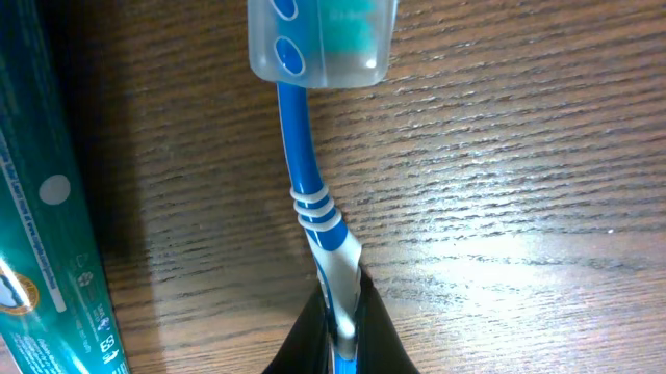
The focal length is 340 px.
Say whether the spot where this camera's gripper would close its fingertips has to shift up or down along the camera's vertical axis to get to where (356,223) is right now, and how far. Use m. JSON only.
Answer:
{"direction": "up", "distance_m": 0.025}

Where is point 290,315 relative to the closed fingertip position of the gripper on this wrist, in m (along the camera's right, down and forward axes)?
(-0.011, 0.003, 0.003)

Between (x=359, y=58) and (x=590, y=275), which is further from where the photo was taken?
(x=590, y=275)

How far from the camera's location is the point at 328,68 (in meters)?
0.064

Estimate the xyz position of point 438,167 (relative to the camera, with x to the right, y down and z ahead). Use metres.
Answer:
(0.026, -0.004, 0.080)

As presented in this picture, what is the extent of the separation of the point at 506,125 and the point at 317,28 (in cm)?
4.7

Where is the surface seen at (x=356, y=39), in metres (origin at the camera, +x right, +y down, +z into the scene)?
(0.005, -0.027, 0.062)

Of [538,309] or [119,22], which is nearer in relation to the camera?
[119,22]

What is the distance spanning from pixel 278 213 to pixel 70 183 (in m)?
0.043

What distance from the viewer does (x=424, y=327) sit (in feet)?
0.335

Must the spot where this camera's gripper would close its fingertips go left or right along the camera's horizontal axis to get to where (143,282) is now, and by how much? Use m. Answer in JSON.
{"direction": "left", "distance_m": 0.051}

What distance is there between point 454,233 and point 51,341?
100mm

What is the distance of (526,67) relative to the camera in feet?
0.233

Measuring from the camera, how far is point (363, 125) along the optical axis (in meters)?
0.075

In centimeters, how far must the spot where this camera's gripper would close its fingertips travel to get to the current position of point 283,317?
1.4

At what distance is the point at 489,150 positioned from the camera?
79mm

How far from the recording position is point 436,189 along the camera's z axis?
83 mm

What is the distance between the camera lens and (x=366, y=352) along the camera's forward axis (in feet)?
0.209

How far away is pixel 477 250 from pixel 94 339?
10.0cm

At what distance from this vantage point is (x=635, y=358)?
11.1 cm

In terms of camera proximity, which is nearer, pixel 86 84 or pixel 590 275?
pixel 86 84

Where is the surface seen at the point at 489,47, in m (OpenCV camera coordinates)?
(0.033, -0.029, 0.070)

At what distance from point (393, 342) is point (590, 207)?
6.4cm

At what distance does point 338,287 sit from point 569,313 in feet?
0.239

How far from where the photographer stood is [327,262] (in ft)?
0.281
